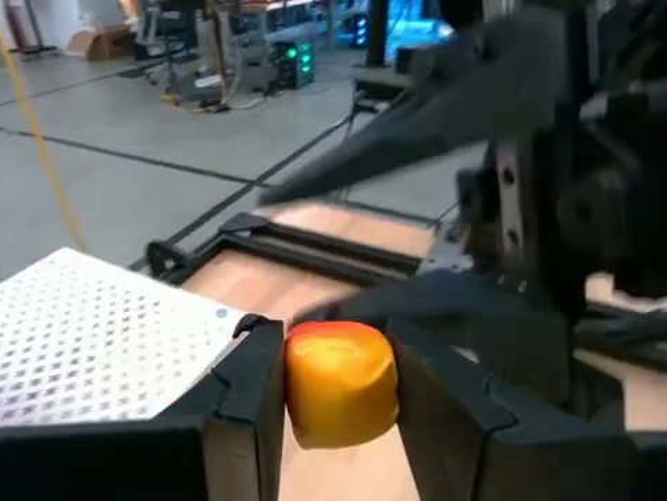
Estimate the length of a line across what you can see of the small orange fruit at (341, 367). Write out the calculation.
Real span ~ 2.6 cm
Edges: (341, 322), (341, 447)
Span in the image = 447 - 322 = 125 px
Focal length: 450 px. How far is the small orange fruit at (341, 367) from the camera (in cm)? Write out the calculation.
Distance from the camera = focal length * real span / span in the image = 450 * 2.6 / 125 = 9.4 cm
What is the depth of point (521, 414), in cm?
6.2
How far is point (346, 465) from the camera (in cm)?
38.1
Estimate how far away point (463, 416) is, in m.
0.067
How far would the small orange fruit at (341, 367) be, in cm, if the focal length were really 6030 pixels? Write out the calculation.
Distance from the camera = focal length * real span / span in the image = 6030 * 2.6 / 125 = 125.4 cm
